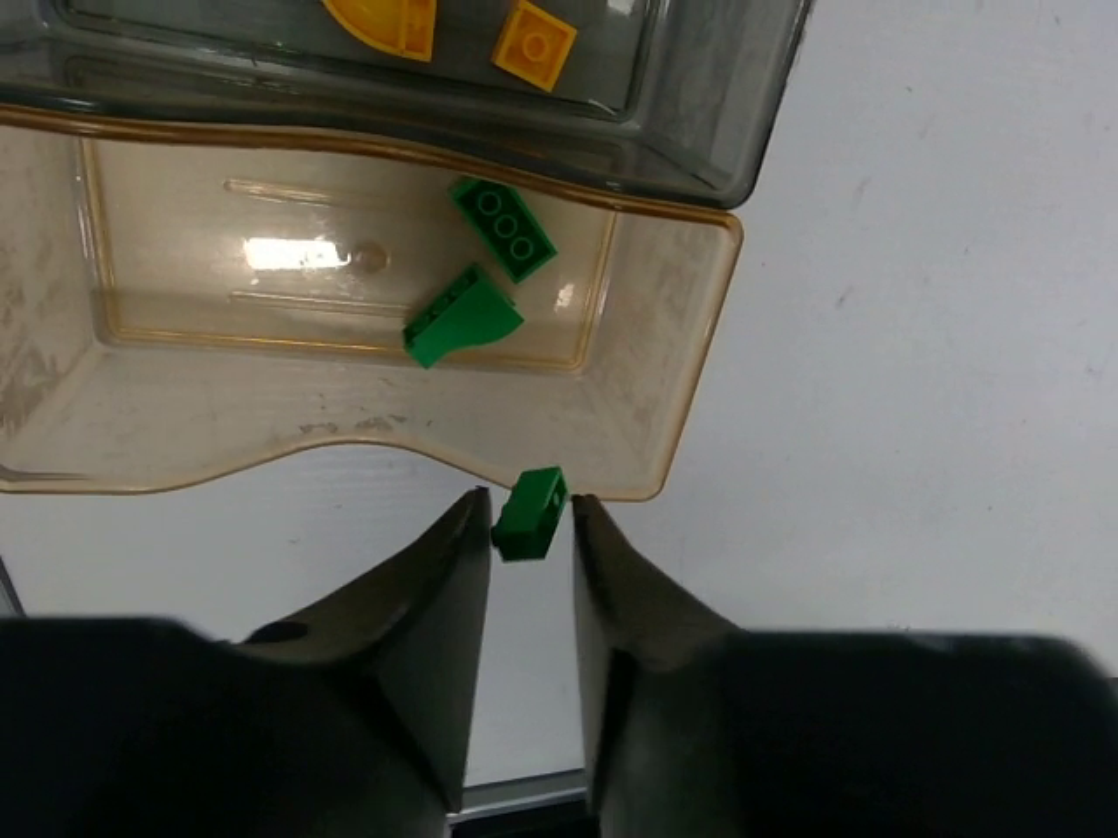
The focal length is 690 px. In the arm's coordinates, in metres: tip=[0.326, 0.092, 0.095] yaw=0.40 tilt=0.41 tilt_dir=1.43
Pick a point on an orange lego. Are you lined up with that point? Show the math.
Orange lego: pixel (533, 48)
Spot straight below the gripper: (529, 504)
Offset right in the picture ≈ 0.016 m
Offset up in the picture ≈ 0.086 m
Picture right, in the arm's axes = (cos(yaw), sin(yaw)) = (cos(0.40), sin(0.40)) = (0.921, 0.389)
Picture up, in the arm's axes = (-sin(yaw), cos(yaw)) = (-0.389, 0.921)
Move = offset right × picture right + offset up × picture up = 0.016 × (0.921, 0.389) + 0.086 × (-0.389, 0.921) = (-0.019, 0.085) m
Goal = tip + move = (0.326, 0.092) + (-0.019, 0.085) = (0.307, 0.177) m
Length of the move = √((-0.019)² + 0.085²) = 0.087 m
Lined up (within 0.02 m)? 0.087 ≥ 0.02, so no
